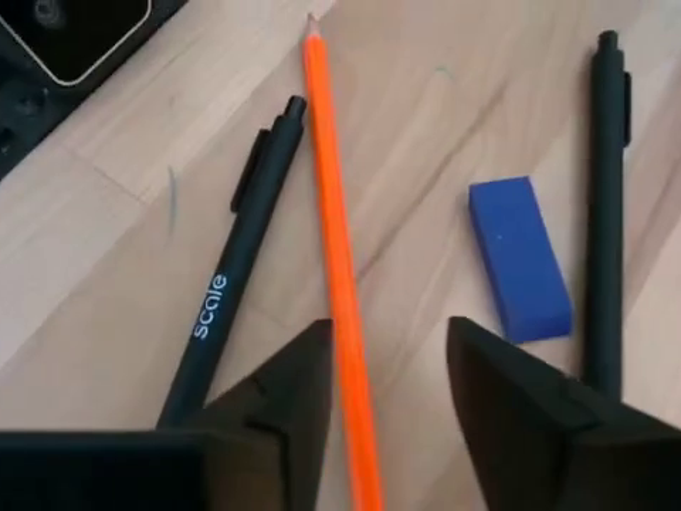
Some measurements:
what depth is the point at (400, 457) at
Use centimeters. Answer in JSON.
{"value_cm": 12.4}
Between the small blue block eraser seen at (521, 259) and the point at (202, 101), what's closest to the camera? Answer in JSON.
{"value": "small blue block eraser seen at (521, 259)"}
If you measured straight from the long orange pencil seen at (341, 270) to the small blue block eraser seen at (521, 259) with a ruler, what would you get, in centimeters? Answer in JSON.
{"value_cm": 5.3}
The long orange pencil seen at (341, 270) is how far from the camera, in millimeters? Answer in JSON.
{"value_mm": 136}
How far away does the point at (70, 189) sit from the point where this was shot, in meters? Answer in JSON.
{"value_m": 0.147}
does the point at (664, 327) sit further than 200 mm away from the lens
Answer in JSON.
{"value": false}
